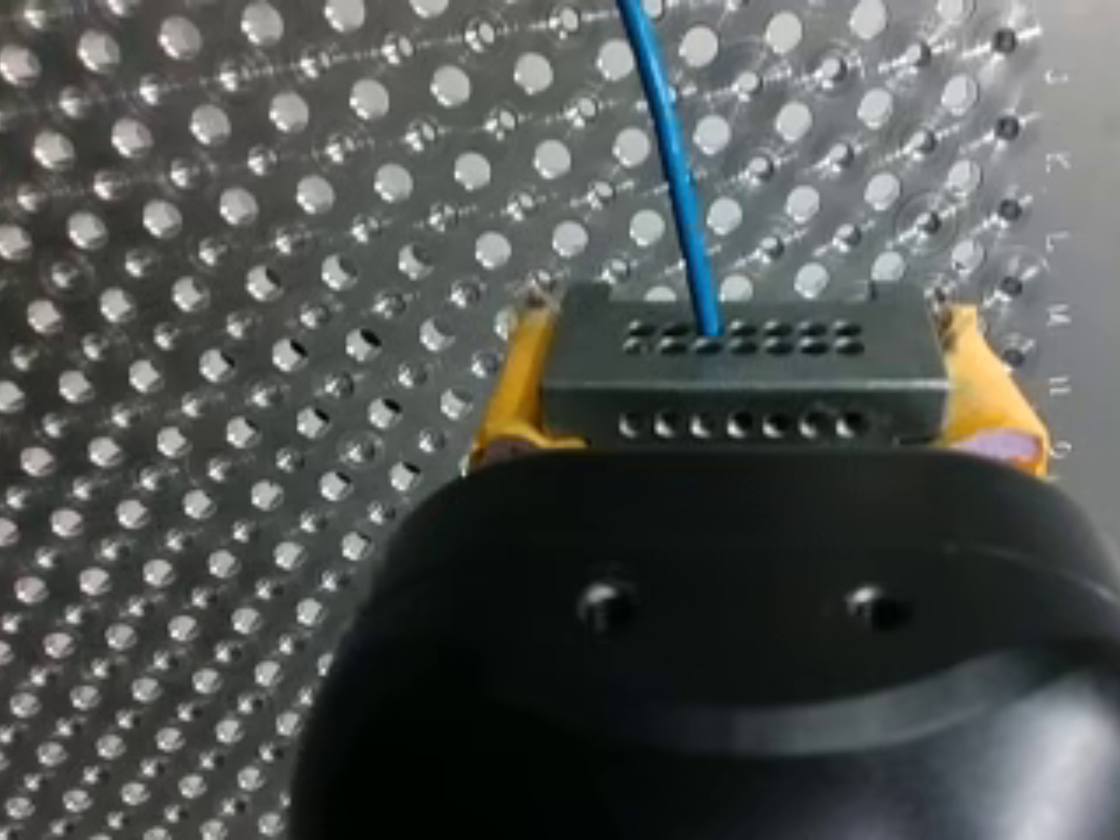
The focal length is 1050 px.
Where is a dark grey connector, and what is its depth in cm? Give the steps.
Location: (750, 358)
Edges: (544, 365), (943, 365)
Apparent span = 943 - 544 = 399 px
Real span ≈ 4.3 cm
Distance from the camera = focal length * real span / apparent span = 1050 * 4.3 / 399 = 11.3 cm
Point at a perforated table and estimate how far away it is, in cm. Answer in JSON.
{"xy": [180, 264], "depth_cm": 27.1}
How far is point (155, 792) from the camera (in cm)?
34.8
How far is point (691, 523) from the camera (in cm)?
7.3
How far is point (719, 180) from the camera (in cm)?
26.3
